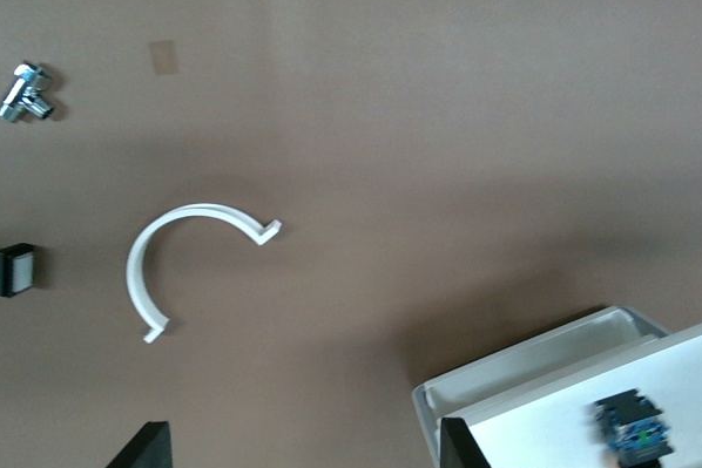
in gripper frame, up/down to the button seen at (636, 439)? Answer: 0.125 metres down
How far away along the pointing direction is the button seen at (636, 439) from the gripper fingertips? Answer: 0.235 metres
Should the hand be moved left or right to match up with the button seen at (636, 439)? Answer: right
